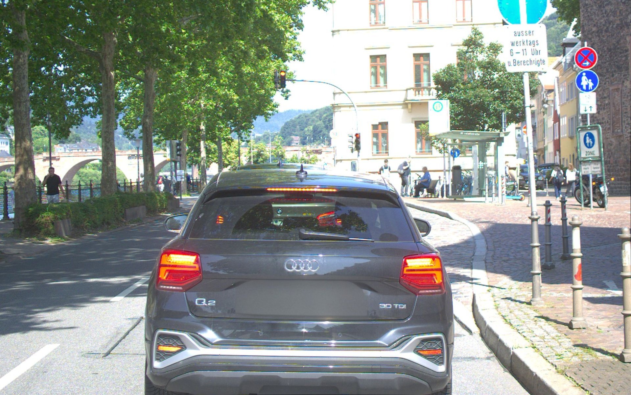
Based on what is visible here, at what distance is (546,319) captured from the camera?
981 centimetres

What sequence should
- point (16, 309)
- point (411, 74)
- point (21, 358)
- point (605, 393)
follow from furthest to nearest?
point (411, 74) → point (16, 309) → point (21, 358) → point (605, 393)

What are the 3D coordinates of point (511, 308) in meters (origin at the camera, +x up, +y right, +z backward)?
(-1.09, 1.90, -10.79)

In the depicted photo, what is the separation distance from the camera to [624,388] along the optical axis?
6987 mm

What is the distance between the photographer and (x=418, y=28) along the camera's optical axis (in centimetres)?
6959

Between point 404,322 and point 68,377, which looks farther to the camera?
point 68,377

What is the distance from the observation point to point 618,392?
22.5ft

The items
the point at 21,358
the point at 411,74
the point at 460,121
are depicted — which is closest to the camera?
the point at 21,358

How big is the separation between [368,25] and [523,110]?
86.0ft

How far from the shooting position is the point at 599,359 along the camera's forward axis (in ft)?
26.1

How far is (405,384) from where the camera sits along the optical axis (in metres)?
5.96

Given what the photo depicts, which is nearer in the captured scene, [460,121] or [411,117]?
[460,121]

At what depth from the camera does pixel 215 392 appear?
598cm

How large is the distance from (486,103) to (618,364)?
121ft

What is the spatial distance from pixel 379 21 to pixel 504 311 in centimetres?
6067

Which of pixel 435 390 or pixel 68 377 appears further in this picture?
pixel 68 377

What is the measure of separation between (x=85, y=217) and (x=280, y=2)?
1196 centimetres

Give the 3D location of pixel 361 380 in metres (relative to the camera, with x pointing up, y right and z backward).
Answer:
(-0.97, 0.25, -5.91)

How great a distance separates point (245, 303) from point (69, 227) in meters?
22.7

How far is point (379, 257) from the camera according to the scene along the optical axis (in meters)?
6.06

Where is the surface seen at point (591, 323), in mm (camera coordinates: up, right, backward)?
(-1027, 2222, -9011)

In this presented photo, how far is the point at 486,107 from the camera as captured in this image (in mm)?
44343

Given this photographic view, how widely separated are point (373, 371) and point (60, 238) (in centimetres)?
2213
